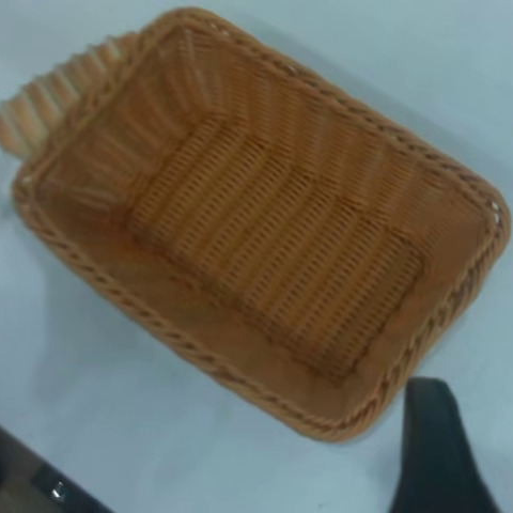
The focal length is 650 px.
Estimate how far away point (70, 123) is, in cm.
46.1
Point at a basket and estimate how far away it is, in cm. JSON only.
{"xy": [273, 223], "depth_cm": 50.9}
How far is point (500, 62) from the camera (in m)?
0.548
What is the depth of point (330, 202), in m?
0.512
